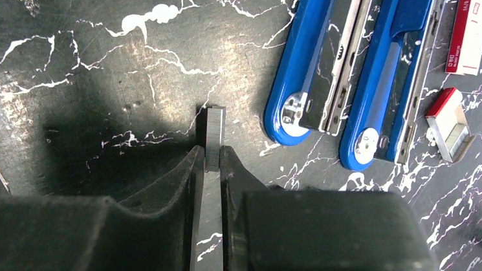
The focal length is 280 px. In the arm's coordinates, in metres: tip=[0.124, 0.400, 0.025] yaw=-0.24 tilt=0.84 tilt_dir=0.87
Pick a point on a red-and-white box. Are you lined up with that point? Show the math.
Red-and-white box: at (473, 12)
Where the gripper would land if lowered vertically: (209, 150)
Error right in the image ~ 0.260 m
Error up in the image ~ 0.098 m
Image right, in the arm's axes = (cos(yaw), sin(yaw)) = (cos(-0.24), sin(-0.24)) = (0.971, -0.238)
Image up, in the arm's axes = (-sin(yaw), cos(yaw)) = (0.238, 0.971)
Move = error right * image right + error up * image up = 0.260 * (0.971, -0.238) + 0.098 * (0.238, 0.971) = (0.276, 0.033) m
Target = tip + move = (0.124, 0.400) + (0.276, 0.033) = (0.400, 0.433) m
Distance to move = sqrt(0.276**2 + 0.033**2) = 0.278 m
Lined up (within 0.02 m)? 0.278 >= 0.02, so no
